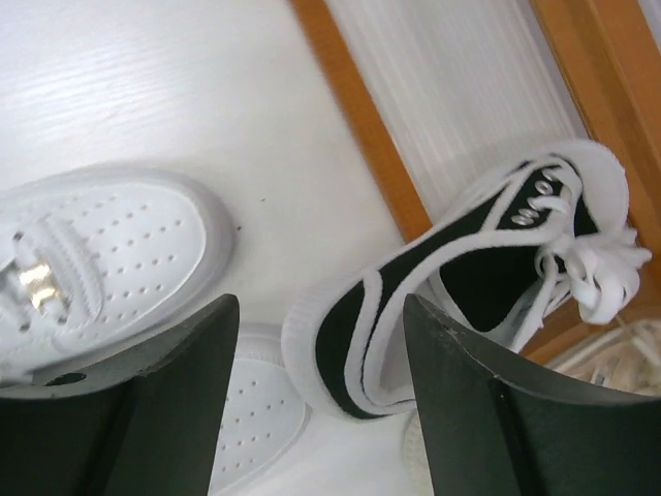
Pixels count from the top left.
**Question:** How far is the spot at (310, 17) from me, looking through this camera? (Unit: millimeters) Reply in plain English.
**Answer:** From the lens, the spot at (310, 17) is about 254 millimeters away.

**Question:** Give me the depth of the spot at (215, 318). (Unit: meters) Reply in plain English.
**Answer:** Seen from the camera, the spot at (215, 318) lies at a depth of 0.117 meters.

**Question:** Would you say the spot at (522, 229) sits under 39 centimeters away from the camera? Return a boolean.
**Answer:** True

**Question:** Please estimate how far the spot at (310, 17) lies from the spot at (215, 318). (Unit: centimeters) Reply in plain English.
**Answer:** The vector from the spot at (310, 17) to the spot at (215, 318) has a length of 21.8 centimeters.

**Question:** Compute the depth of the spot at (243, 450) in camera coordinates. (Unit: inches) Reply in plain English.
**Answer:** The camera sees the spot at (243, 450) at a depth of 8.1 inches.

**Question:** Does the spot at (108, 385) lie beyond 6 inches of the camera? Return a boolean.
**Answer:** False

